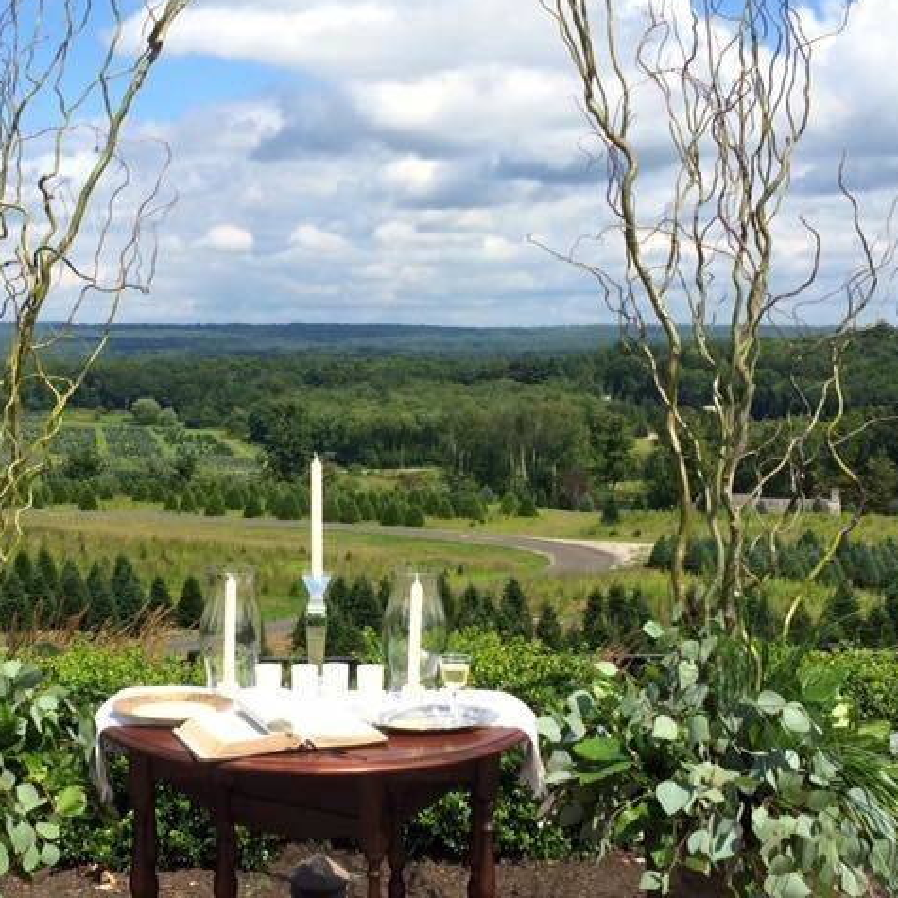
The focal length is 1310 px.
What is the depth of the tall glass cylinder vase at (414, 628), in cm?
357.4
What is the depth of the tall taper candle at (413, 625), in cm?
356.8
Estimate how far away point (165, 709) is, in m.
3.420
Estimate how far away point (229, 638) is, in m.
3.607
